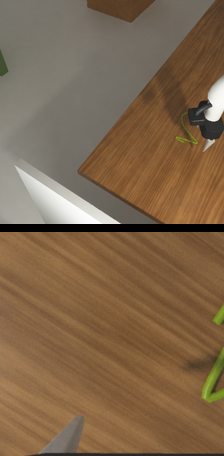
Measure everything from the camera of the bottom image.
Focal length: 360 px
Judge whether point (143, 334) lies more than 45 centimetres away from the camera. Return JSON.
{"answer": false}
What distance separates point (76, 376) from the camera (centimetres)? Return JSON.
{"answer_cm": 22}
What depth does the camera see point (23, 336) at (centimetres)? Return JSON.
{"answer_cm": 21}
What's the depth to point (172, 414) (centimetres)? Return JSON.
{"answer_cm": 22}
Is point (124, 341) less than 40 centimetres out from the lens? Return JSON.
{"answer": true}
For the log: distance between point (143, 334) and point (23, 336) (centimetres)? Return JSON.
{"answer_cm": 7}
